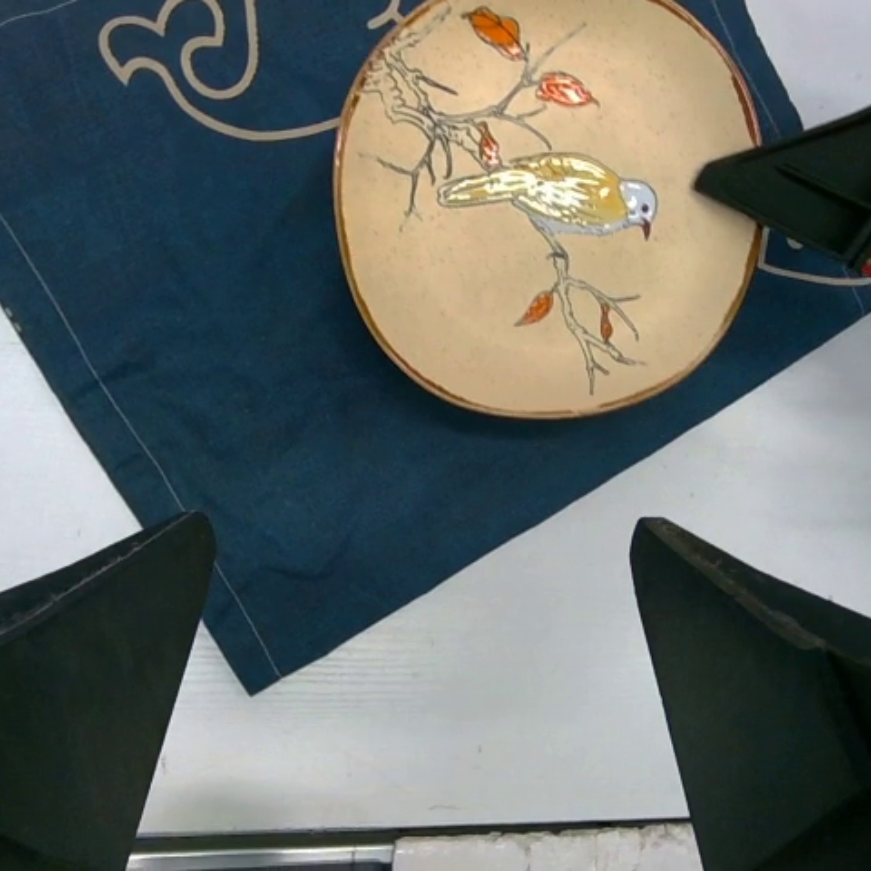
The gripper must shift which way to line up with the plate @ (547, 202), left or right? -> Right
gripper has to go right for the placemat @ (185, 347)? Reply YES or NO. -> NO
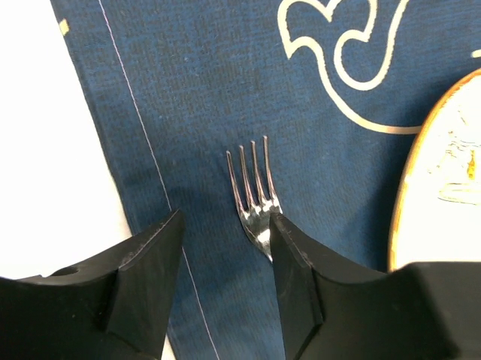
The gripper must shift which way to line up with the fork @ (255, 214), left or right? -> Right
